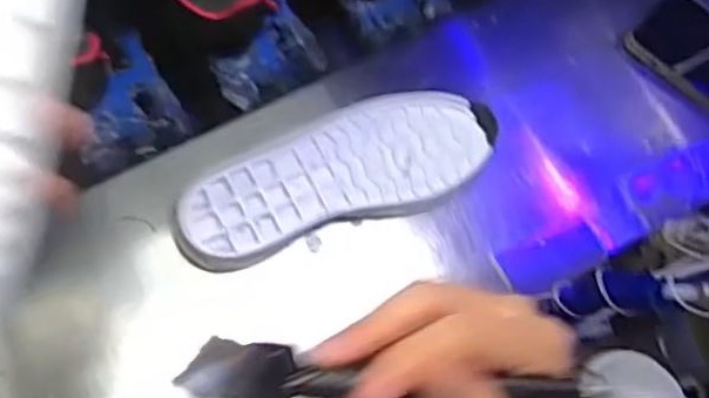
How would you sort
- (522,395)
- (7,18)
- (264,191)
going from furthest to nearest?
(264,191) > (522,395) > (7,18)

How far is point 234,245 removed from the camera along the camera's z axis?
54.2 centimetres

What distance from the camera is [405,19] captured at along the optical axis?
2.341 ft

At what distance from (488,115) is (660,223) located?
0.545 feet

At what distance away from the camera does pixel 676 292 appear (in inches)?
17.19

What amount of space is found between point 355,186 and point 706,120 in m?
0.321

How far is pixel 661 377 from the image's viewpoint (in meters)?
0.601

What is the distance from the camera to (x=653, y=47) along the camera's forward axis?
0.705m

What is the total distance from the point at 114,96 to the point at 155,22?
8.7 centimetres

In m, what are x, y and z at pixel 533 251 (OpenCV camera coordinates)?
(0.139, 0.044, 0.611)

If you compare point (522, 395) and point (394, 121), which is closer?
point (522, 395)

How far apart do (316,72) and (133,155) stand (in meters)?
0.185

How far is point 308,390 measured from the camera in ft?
0.833

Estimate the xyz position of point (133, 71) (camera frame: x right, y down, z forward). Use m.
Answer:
(-0.200, -0.115, 0.628)

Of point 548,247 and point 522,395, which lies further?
point 548,247

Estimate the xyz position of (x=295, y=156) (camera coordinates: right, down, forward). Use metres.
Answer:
(-0.050, -0.033, 0.580)

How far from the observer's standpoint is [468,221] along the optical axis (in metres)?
0.611

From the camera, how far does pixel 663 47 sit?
2.321 feet

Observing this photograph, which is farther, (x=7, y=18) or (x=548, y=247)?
(x=548, y=247)

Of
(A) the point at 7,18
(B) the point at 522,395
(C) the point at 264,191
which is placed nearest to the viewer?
(A) the point at 7,18

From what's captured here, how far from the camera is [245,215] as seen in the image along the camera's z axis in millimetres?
554

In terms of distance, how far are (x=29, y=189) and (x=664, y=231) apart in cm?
52.6

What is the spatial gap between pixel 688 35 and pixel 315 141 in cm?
36.0
